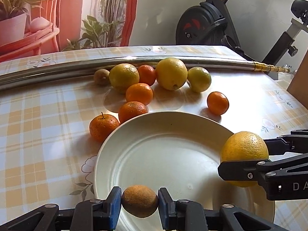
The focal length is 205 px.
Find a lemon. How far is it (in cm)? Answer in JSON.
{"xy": [245, 150], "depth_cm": 18.1}
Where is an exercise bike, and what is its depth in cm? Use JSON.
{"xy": [224, 27], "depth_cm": 98.8}
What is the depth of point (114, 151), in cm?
21.3
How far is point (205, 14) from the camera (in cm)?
106.0
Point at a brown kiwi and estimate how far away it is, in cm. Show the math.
Location: (139, 201)
Endpoints: (132, 215), (147, 187)
Span in the image = √((147 - 132)² + (215 - 187)²) = 32 px
Physical span ≈ 2.2 cm
Depth = focal length · physical span / span in the image = 205 · 2.2 / 32 = 14.1 cm
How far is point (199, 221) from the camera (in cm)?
8.0
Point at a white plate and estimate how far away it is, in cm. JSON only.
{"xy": [169, 155], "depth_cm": 23.7}
